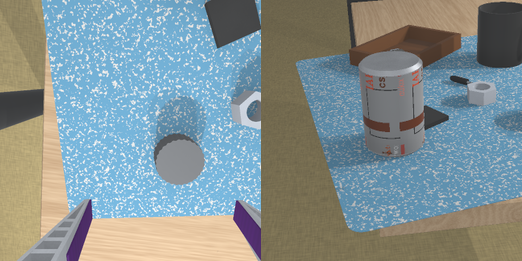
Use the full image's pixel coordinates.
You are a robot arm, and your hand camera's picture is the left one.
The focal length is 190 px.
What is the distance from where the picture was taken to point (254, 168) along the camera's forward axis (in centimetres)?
23.9

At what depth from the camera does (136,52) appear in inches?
8.19

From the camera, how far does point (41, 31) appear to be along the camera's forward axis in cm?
77.2

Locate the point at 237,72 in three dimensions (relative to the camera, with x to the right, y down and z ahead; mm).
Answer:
(124, -68, 209)

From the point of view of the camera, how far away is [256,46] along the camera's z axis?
0.662 feet

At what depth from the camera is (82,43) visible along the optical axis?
20.8 cm

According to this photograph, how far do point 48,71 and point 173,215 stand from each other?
0.809 feet

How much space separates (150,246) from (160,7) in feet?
1.028

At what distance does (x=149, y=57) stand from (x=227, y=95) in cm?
10.3

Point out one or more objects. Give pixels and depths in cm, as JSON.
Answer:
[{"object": "cap", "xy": [178, 159], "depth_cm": 21.2}, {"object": "tile", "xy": [232, 19], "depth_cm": 19.0}]

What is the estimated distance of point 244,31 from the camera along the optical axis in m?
0.193

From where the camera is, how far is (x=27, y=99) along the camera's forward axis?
0.542 metres

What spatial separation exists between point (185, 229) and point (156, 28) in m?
0.268

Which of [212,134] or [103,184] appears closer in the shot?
[212,134]

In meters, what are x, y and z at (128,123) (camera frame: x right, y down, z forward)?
(-0.003, -0.009, 0.229)

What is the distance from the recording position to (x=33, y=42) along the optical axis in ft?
2.568

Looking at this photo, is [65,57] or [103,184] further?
[103,184]

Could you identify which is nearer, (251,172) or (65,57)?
(65,57)
